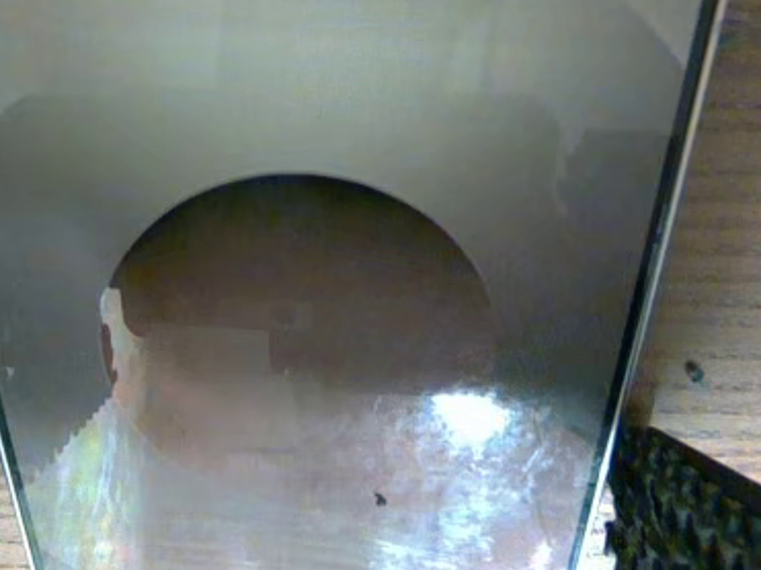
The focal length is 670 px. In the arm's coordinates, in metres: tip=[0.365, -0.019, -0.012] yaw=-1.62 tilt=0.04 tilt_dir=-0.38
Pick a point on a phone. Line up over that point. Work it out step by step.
Phone: pixel (294, 267)
Going straight down, the gripper lands at: (290, 461)
Error right in the image: about 0.000 m
Error up in the image: about 0.033 m
Image right, in the arm's axes = (cos(yaw), sin(yaw)) = (cos(-1.62), sin(-1.62)) = (-0.049, -0.999)
Image up, in the arm's axes = (-sin(yaw), cos(yaw)) = (0.999, -0.049)
Move = error right * image right + error up * image up = 0.000 * (-0.049, -0.999) + 0.033 * (0.999, -0.049) = (0.033, -0.002) m
New position = tip + move = (0.365, -0.019) + (0.033, -0.002) = (0.398, -0.021) m
Distance to move = sqrt(0.033^2 + (-0.002)^2) = 0.033 m
Already lined up (within 0.02 m)? 0.033 >= 0.02, so no
